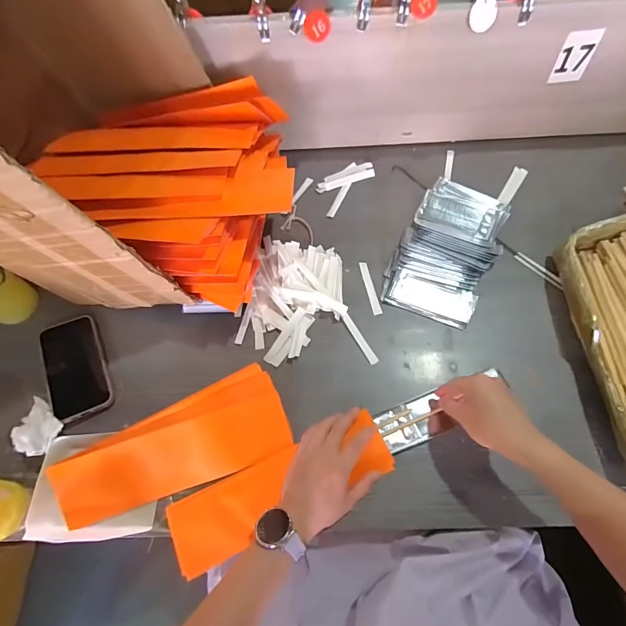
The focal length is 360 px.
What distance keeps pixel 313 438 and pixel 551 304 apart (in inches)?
15.65

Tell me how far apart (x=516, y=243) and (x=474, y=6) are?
0.318 m

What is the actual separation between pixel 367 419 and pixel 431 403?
8.7 cm

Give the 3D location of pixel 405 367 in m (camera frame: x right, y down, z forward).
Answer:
(0.130, 0.078, 0.496)

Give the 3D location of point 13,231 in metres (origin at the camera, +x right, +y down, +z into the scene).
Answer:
(-0.294, -0.078, 0.382)

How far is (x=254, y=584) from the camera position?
35.5 cm

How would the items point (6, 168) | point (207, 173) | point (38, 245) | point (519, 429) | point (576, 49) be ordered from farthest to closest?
point (576, 49) > point (207, 173) > point (38, 245) > point (519, 429) > point (6, 168)

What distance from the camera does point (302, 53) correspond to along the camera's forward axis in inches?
20.78

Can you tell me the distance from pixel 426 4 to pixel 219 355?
21.22 inches

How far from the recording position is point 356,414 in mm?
460

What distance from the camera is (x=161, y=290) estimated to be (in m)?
0.483

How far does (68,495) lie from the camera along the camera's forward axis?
0.435m

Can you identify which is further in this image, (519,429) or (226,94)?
(226,94)

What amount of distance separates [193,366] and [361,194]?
1.280ft

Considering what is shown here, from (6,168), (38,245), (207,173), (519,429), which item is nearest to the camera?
(6,168)

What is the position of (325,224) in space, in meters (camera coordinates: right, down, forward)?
(0.022, -0.143, 0.605)

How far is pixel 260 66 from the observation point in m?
0.541

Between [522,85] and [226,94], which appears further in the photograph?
[522,85]

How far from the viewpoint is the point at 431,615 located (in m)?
0.340

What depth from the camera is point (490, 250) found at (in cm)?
53.2

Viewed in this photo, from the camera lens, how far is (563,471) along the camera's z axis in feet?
1.028

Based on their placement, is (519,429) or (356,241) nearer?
(519,429)

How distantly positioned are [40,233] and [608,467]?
693 mm
